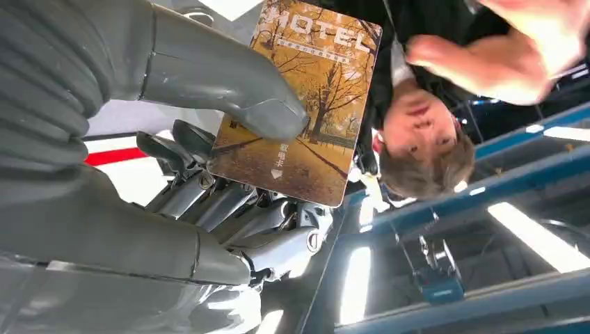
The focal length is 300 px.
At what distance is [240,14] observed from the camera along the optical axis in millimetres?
605

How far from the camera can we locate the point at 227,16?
591mm

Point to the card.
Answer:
[305, 104]

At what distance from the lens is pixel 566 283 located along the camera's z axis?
188.4 cm

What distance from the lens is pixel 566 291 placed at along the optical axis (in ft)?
6.21
